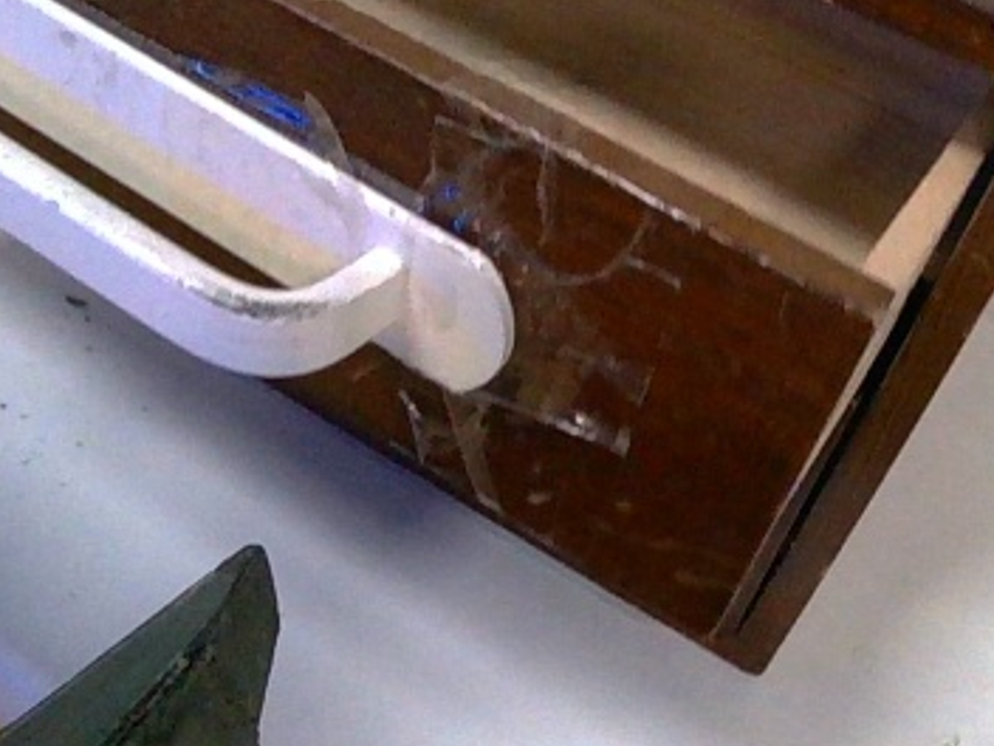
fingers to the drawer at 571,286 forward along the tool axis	8 centimeters
